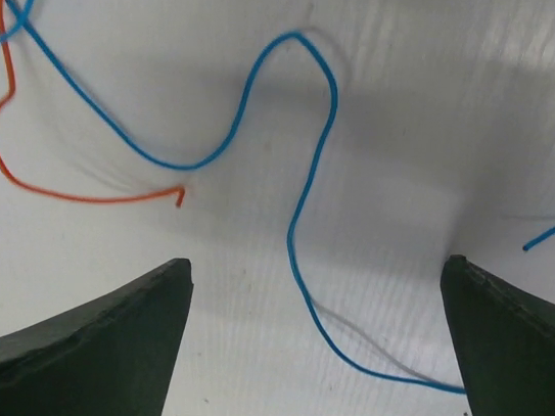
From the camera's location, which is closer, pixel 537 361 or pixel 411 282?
pixel 537 361

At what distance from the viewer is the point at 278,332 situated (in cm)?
18.2

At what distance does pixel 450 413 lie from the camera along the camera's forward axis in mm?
172

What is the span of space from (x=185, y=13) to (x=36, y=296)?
0.502ft

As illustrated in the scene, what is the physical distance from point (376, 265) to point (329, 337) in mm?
40

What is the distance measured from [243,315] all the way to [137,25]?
11.4cm

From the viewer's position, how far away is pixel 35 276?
0.694 ft

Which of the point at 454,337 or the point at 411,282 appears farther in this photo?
the point at 411,282

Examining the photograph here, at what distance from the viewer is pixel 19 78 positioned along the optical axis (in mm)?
169

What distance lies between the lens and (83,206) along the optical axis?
7.30 inches

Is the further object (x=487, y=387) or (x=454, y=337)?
(x=454, y=337)

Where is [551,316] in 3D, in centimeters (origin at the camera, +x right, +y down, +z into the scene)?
(5.7, 2.3, 8.6)

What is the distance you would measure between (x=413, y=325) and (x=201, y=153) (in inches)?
3.93

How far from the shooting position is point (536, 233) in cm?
13.3

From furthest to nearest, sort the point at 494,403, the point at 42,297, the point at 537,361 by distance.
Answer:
1. the point at 42,297
2. the point at 494,403
3. the point at 537,361

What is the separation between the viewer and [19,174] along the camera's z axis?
0.618 ft

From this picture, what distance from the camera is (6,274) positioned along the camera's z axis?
0.217 metres

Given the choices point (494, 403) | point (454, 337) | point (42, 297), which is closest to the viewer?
point (494, 403)

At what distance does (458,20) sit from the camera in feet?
0.383

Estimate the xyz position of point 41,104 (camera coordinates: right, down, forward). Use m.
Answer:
(-0.086, -0.038, 0.171)

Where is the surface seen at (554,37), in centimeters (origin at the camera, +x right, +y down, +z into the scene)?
(7.4, -4.6, 11.1)

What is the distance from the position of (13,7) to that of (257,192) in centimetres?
10.2
